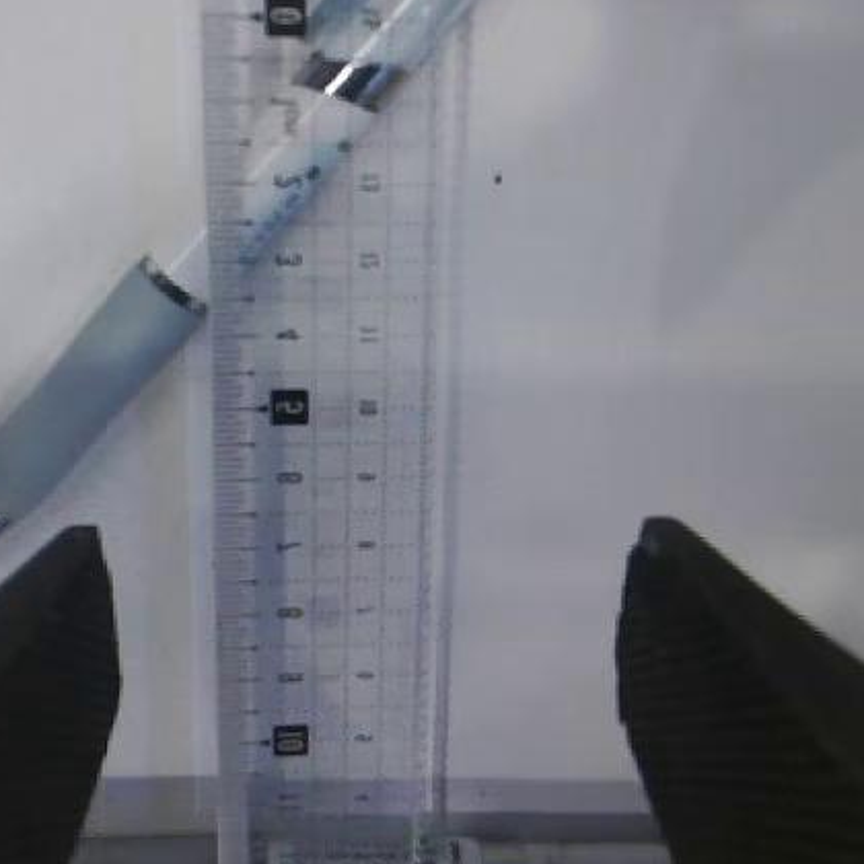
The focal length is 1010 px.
Could the gripper sweep through the whole right half of the photo and hit the blue-grey pen @ <95, 387>?
(A) no
(B) yes

A

If someone looked at this image through the back of the sheet, on which side of the ruler @ <330, 420> would they see the blue-grey pen @ <95, 387>, left or right?
(A) left
(B) right

B

